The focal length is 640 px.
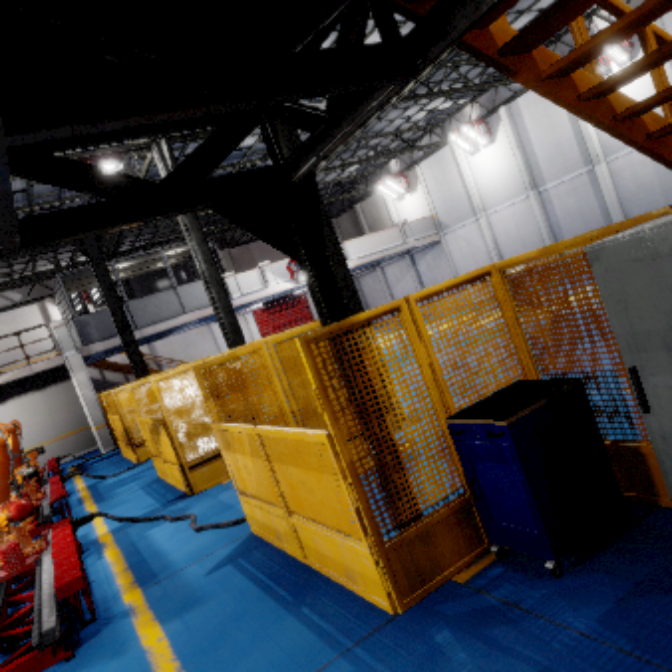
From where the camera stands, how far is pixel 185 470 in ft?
40.4

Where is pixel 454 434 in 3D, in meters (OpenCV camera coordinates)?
(0.94, 0.76, 4.90)

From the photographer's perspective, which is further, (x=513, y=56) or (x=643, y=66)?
(x=513, y=56)

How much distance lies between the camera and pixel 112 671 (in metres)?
6.23

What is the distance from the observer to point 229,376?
8.72m

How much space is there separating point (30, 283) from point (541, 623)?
38.3m

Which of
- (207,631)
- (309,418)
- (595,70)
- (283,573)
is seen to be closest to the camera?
(595,70)

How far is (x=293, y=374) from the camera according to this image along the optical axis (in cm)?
904

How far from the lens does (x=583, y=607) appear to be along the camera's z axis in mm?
3984

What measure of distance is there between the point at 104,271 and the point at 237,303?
6606 mm

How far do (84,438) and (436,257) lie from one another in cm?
1935

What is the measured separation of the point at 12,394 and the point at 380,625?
2813 cm

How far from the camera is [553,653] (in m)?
3.70

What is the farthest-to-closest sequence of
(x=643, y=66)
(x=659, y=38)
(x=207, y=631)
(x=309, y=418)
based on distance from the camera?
(x=309, y=418) → (x=207, y=631) → (x=659, y=38) → (x=643, y=66)

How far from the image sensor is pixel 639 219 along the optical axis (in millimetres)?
4019

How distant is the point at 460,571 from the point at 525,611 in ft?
3.17

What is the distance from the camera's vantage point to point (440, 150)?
31.4m

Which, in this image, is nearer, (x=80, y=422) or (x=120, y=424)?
(x=120, y=424)

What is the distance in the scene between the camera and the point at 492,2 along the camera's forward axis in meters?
2.66

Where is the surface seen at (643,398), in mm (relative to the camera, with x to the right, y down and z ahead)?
(1836, 372, 3560)

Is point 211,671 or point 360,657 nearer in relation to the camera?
point 360,657

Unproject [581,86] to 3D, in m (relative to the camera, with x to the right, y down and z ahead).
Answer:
(1.77, -1.80, 4.27)

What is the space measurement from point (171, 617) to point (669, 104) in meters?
6.69
